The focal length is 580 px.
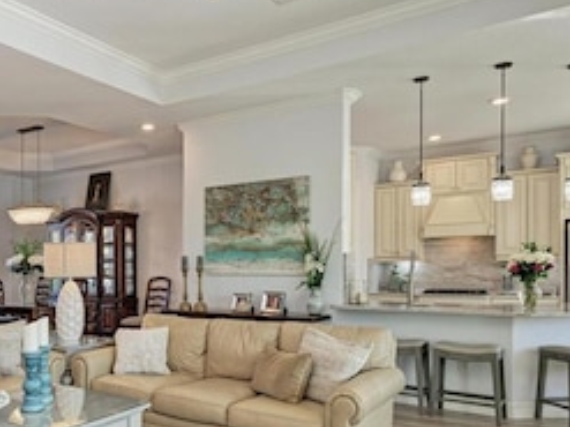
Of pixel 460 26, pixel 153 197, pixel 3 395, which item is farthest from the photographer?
pixel 153 197

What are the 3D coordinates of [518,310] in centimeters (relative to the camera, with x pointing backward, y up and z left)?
(-546, -86, -185)

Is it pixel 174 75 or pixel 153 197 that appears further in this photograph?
pixel 153 197

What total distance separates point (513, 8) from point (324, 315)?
277 cm

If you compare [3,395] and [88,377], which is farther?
[88,377]

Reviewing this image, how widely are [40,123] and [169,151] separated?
181 centimetres

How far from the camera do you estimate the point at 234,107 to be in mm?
5751

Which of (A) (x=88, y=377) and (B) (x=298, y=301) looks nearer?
(A) (x=88, y=377)

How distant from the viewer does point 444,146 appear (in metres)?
8.31

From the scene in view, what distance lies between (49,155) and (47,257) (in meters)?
4.80

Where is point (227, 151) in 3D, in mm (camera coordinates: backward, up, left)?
(-6063, 620, 666)

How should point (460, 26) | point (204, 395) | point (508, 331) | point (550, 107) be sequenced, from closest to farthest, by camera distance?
point (204, 395)
point (460, 26)
point (508, 331)
point (550, 107)

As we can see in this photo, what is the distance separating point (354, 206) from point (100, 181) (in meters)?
3.60

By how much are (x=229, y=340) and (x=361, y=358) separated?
1000 mm

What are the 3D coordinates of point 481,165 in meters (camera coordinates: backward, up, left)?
(-7.74, 0.52, -2.16)

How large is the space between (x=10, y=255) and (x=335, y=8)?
630 centimetres

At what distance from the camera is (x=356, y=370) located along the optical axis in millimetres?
3453

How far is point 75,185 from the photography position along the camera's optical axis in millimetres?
8671

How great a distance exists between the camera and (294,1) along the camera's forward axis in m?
4.25

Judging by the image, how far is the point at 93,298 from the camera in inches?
293

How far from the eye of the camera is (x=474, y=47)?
15.3 ft

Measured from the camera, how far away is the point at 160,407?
3.49 meters

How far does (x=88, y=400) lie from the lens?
2.85m
